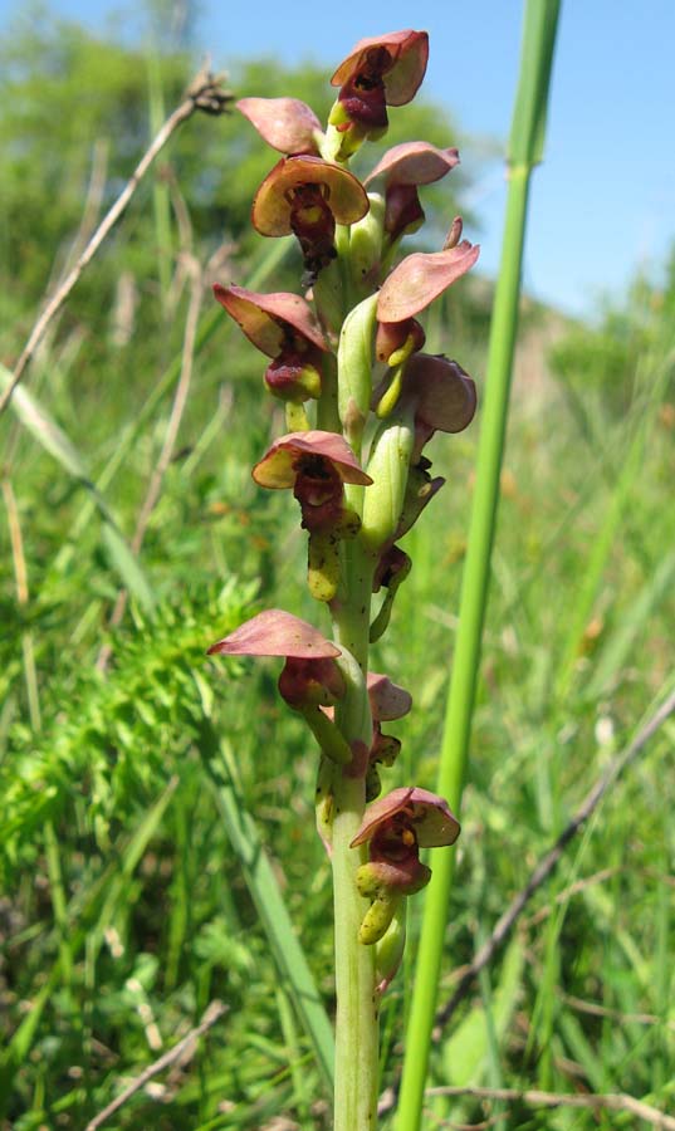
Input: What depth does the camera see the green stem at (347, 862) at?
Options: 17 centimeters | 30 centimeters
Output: 17 centimeters
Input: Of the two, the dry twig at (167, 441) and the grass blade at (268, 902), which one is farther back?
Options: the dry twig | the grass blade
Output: the dry twig
